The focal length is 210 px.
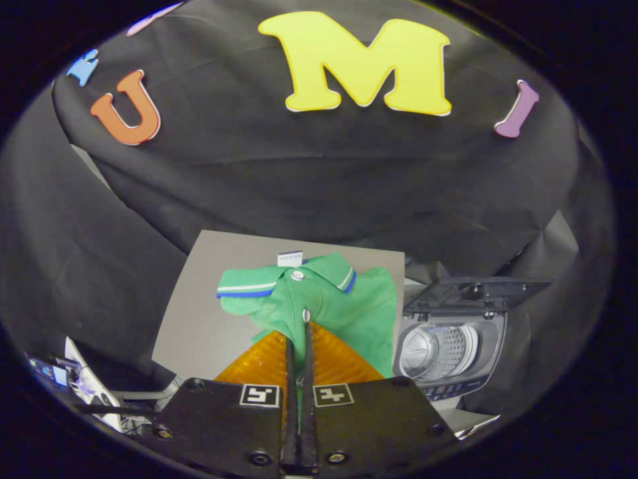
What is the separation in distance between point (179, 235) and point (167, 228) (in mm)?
87

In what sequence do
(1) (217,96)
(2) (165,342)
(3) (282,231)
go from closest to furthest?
(2) (165,342)
(1) (217,96)
(3) (282,231)

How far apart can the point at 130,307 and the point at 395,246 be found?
1.385 m

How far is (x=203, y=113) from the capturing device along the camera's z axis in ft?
1.272

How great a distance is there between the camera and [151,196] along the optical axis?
0.722 meters

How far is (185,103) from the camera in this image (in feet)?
1.127

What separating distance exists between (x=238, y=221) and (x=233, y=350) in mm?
795

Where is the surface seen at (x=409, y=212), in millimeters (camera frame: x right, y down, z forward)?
(357, -121, 782)

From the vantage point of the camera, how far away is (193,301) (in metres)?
0.278

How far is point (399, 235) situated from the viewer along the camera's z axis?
3.215 feet

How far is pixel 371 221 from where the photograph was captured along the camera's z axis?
87.7 cm

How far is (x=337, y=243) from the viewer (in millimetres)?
1120

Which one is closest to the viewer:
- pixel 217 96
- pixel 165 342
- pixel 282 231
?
pixel 165 342

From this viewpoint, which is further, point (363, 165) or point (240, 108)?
point (363, 165)

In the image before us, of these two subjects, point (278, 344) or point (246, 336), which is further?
point (246, 336)

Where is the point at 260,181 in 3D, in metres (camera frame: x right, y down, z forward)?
(-0.188, -0.220, 0.663)

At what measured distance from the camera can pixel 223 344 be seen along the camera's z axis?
241mm

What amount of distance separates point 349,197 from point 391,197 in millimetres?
150

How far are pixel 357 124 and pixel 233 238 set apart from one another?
0.395 meters

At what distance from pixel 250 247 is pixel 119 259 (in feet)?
2.620

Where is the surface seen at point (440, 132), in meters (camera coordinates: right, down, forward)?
(0.311, -0.306, 0.404)

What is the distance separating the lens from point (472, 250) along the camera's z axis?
849 mm

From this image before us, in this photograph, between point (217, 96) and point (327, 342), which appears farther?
point (217, 96)
